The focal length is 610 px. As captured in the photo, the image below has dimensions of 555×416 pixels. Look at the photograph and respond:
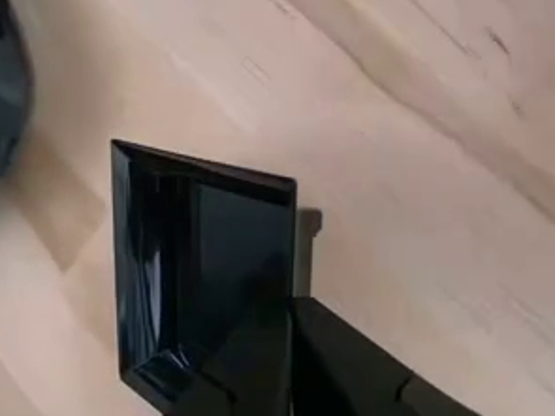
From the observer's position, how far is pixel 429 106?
0.155 m

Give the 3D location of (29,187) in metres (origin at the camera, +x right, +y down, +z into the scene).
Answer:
(-0.087, -0.007, 0.209)

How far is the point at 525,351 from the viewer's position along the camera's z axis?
0.504 ft

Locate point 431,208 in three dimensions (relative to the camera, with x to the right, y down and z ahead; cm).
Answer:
(3.9, 0.0, 15.8)

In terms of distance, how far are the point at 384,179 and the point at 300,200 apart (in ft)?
0.080

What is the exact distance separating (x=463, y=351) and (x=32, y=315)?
14.8 cm

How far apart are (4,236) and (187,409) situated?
0.177 meters

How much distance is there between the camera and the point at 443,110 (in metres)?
0.154

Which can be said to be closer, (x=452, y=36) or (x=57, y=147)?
(x=452, y=36)

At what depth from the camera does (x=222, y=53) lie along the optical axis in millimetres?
175

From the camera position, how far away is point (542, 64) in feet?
0.474

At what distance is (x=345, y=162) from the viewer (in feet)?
0.542

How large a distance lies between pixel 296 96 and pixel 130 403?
0.117 m

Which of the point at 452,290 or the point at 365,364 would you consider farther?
the point at 452,290

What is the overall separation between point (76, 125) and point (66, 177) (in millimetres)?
18

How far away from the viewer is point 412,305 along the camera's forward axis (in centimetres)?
16.3

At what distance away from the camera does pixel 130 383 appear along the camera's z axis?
0.478 ft

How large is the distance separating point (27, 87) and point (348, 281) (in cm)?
11.9

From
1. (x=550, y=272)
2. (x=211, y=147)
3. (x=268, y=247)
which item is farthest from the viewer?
(x=211, y=147)

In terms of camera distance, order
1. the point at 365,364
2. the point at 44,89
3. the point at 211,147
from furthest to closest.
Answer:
the point at 44,89
the point at 211,147
the point at 365,364

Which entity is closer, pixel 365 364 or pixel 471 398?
pixel 365 364

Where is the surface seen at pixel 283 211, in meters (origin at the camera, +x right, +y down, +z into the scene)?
(0.001, 0.001, 0.117)

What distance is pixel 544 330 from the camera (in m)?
0.151
